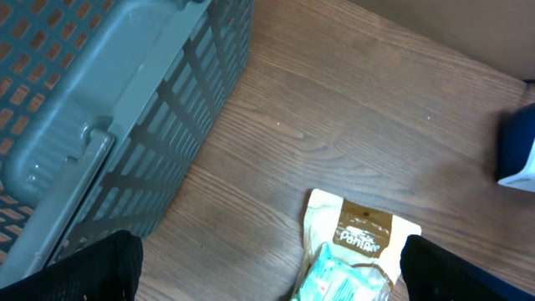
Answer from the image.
end effector centering move for the grey plastic lattice basket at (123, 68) (cm) = 23 to the left, then 0 up
fingertip approach distance the grey plastic lattice basket (cm) = 36
the packet L-R distance from jaws (cm) = 11 to the right
TCP to the packet along tool axis (cm) = 20
